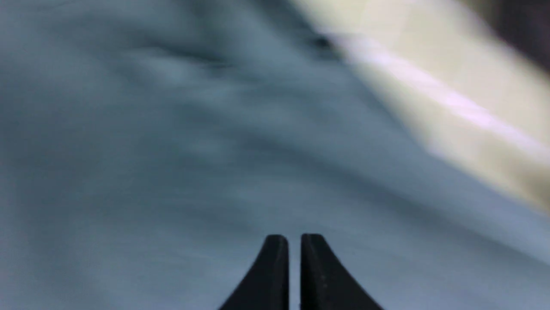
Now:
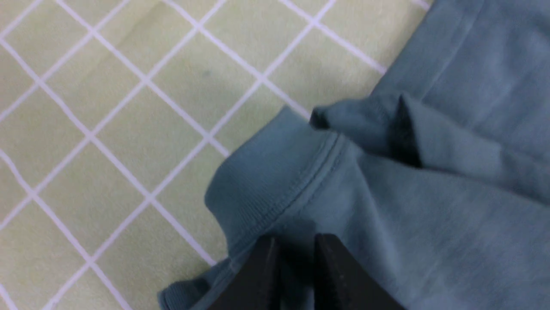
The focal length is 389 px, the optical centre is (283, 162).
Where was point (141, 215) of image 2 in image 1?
out of view
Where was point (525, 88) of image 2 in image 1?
out of view
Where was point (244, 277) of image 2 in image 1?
on the gripper
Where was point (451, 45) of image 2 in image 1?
out of view
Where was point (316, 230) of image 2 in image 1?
moved
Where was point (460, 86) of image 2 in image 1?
out of view
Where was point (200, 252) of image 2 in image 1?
out of view
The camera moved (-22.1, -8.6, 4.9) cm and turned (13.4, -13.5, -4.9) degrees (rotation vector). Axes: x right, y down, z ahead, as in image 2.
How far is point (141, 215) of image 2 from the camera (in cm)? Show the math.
Same point in image 1: out of view, so can't triangulate
Estimated depth: about 17.6 cm
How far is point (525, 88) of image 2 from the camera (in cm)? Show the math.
Same point in image 1: out of view, so can't triangulate
Estimated depth: about 16.5 cm
